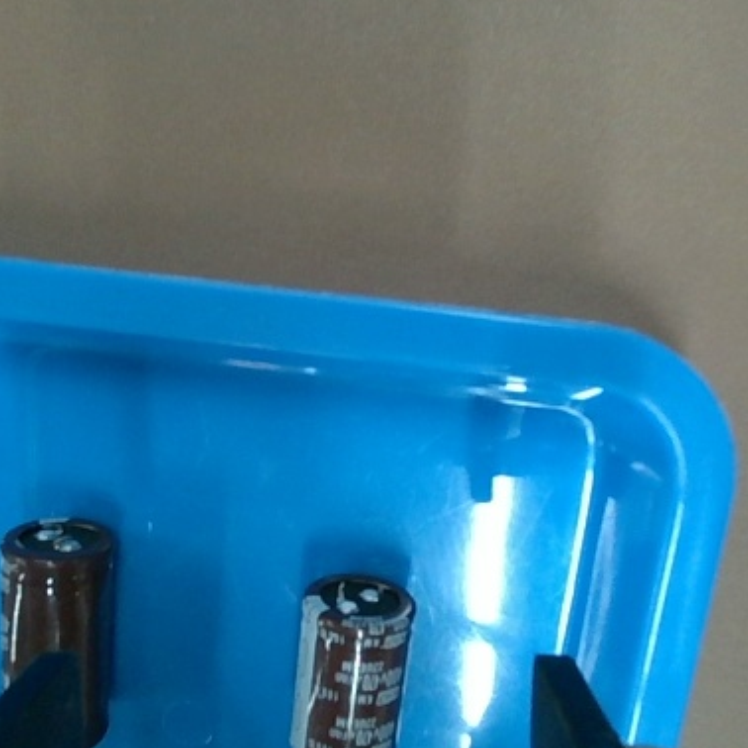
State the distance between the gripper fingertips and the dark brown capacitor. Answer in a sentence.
The fingertips are 3.1cm from the dark brown capacitor.
